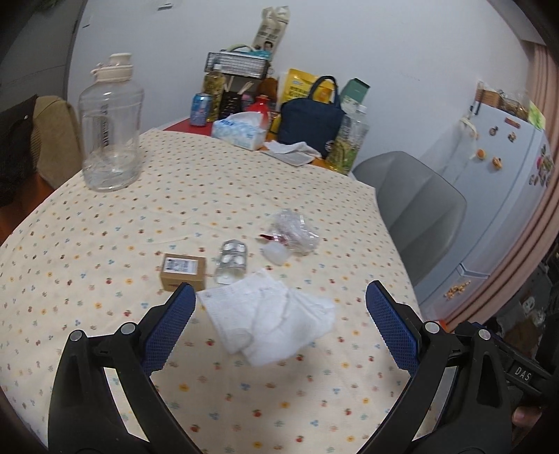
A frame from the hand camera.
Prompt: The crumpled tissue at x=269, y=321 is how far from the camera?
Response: 7.8 inches

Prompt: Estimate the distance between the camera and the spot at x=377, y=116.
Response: 35.8 inches

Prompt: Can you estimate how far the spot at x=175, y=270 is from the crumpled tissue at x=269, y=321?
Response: 4.1 inches

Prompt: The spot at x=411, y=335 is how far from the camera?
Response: 2.4 inches

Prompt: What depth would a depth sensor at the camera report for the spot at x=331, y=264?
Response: 12.2 inches

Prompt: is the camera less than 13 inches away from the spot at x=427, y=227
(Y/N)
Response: N

